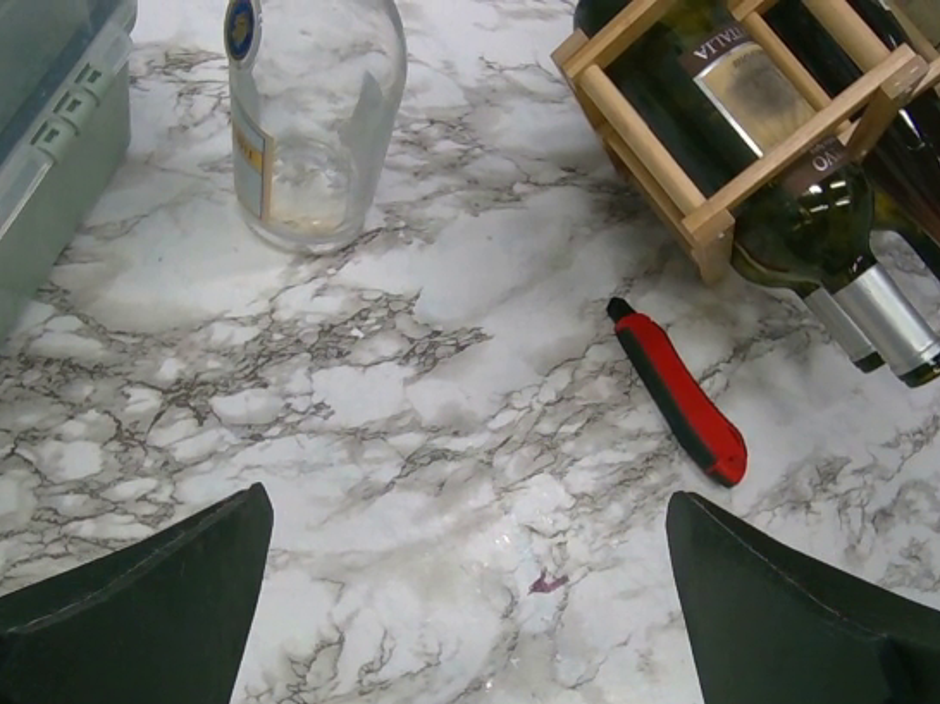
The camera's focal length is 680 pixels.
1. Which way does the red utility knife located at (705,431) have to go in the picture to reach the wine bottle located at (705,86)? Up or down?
up
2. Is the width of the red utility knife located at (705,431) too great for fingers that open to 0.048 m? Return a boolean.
false
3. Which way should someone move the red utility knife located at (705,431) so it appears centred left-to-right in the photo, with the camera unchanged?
left
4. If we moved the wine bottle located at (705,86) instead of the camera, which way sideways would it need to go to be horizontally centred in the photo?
left
